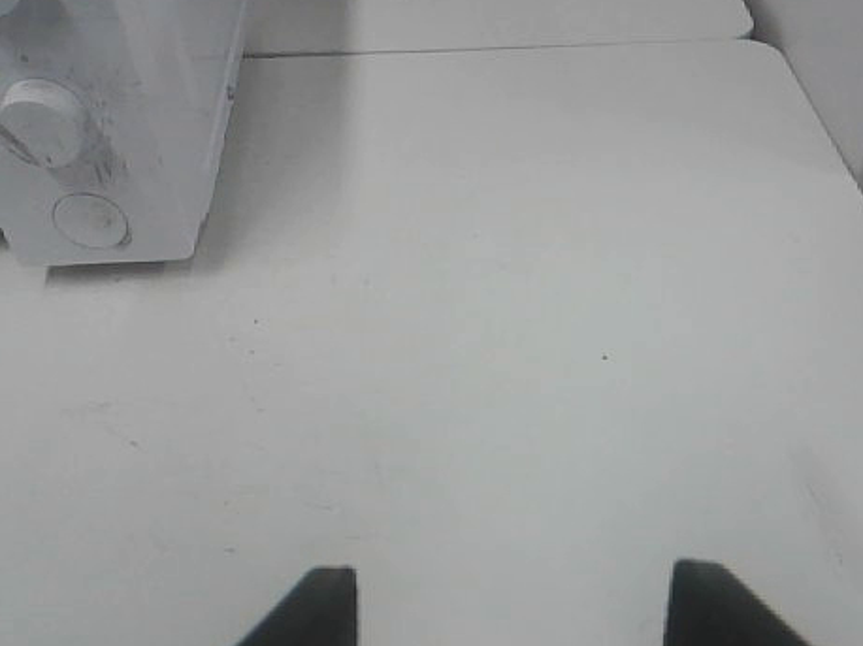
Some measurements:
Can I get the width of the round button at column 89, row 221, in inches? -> 1.4 in
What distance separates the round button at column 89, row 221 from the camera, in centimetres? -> 48.8 cm
